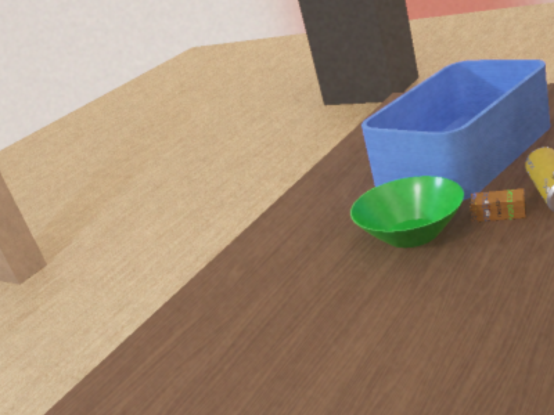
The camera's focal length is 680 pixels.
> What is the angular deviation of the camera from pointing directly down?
approximately 65 degrees
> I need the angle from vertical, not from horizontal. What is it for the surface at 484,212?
approximately 0 degrees
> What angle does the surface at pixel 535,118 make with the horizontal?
approximately 90 degrees
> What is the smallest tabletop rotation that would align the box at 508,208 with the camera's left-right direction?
approximately 18 degrees
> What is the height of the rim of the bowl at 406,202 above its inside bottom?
approximately 5 cm
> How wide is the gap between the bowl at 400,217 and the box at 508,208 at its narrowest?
approximately 2 cm
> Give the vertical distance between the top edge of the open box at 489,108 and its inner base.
approximately 11 cm
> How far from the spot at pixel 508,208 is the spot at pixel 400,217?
approximately 17 cm
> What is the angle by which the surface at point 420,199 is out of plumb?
approximately 40 degrees
